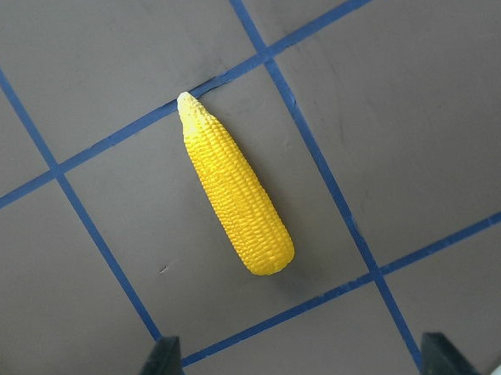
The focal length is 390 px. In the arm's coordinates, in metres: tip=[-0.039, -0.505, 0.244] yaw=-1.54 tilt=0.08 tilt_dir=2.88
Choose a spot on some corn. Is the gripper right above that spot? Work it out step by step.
Corn: at (246, 213)
Going straight down, the gripper lands at: (284, 216)
Error right in the image ≈ -0.036 m
Error up in the image ≈ 0.012 m
Image right, in the arm's axes = (cos(yaw), sin(yaw)) = (cos(-1.54), sin(-1.54)) = (0.031, -1.000)
Image up, in the arm's axes = (-sin(yaw), cos(yaw)) = (1.000, 0.031)
Move = error right * image right + error up * image up = -0.036 * (0.031, -1.000) + 0.012 * (1.000, 0.031) = (0.011, 0.036) m
New position = tip + move = (-0.039, -0.505) + (0.011, 0.036) = (-0.028, -0.469) m
Length of the move = sqrt(0.011^2 + 0.036^2) = 0.038 m
Lined up (within 0.02 m)? 0.038 >= 0.02, so no
